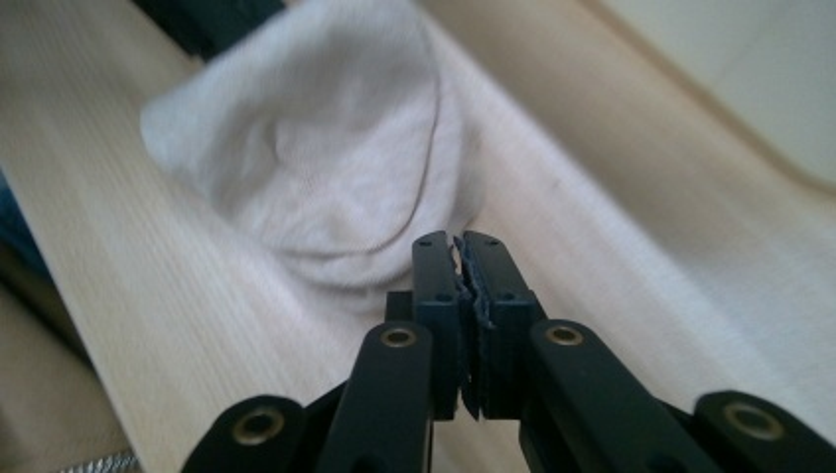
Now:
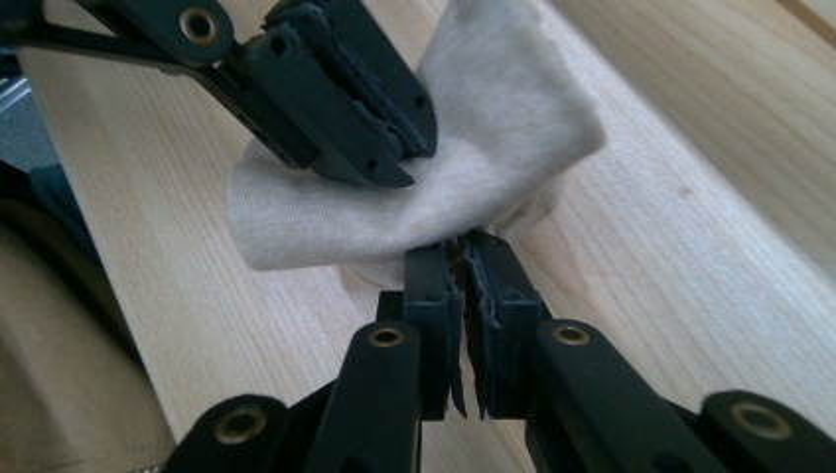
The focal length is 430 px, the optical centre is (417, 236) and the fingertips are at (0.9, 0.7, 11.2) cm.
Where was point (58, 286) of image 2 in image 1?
[7, 299]
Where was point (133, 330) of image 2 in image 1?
[81, 330]
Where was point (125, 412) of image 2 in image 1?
[76, 408]
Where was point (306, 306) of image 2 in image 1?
[244, 299]
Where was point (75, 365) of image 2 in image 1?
[26, 369]
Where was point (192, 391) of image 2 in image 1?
[139, 383]
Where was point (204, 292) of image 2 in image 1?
[150, 293]
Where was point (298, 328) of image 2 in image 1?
[239, 320]
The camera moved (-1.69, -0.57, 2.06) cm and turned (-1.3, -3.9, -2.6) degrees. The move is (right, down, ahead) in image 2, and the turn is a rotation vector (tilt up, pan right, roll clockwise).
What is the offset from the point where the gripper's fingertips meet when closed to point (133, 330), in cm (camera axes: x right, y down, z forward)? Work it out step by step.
Match in image 1: (81, 330)
Lens distortion: small
Corrected for the turn = (81, 330) rotated by (1.3, 3.9, 2.6) degrees = (124, 302)
Disparity in y = 302 - 330 = -28 px
Pixels from centre = 302 - 236 = 66 px
Depth = (focal length * move down - pixels from centre * move ahead) / disparity = (430 * (-0.57) - 66 * 2.06) / (-28) = (-245.1 - 135.96) / (-28) = -381.06 / (-28) = 13.6 cm
Right of the camera = (x - centre x) * depth / focal length = (133 - 417) * 13.6 / 430 = -9.0 cm
Down from the camera = (y - centre y) * depth / focal length = (330 - 236) * 13.6 / 430 = 3.0 cm
Offset = (right, down, depth) - fingertips = (-9.0, 3.0, 13.6) - (0.9, 0.7, 11.2) = (-9.9, 2.3, 2.4) cm
Between the fingers? no
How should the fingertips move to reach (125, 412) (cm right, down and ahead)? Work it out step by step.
Match in image 1: (76, 408)
Lens distortion: small
Corrected for the turn = (76, 408) rotated by (1.3, 3.9, 2.6) degrees = (117, 375)
Disparity in y = 375 - 412 = -37 px
Pixels from centre = 375 - 236 = 139 px
Depth = (focal length * move down - pixels from centre * move ahead) / disparity = (430 * (-0.57) - 139 * 2.06) / (-37) = (-245.1 - 286.34) / (-37) = -531.44 / (-37) = 14.4 cm
Right of the camera ≈ -9.9 cm
Down from the camera ≈ 6.0 cm
Offset = (right, down, depth) - fingertips = (-9.9, 6.0, 14.4) - (0.9, 0.7, 11.2) = (-10.8, 5.3, 3.2) cm
Between the fingers? no
